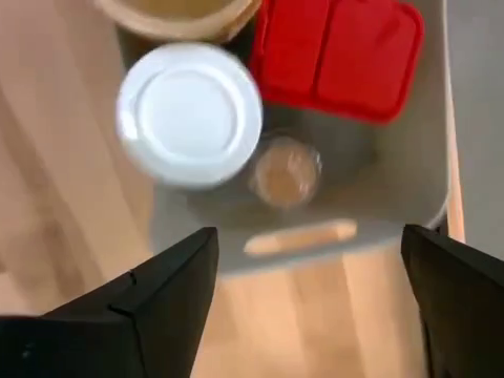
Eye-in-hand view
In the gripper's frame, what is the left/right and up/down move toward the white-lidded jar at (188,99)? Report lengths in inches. Left: 1.6 inches, up: 1.7 inches.
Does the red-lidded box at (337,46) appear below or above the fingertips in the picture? Above.
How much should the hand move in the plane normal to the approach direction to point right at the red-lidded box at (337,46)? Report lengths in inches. Right: 0.4 inches, up: 2.4 inches.
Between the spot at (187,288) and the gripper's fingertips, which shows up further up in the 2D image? The gripper's fingertips.
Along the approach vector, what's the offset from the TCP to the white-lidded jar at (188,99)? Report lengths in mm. 11 millimetres.
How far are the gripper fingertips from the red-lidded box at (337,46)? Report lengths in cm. 7.5 centimetres.
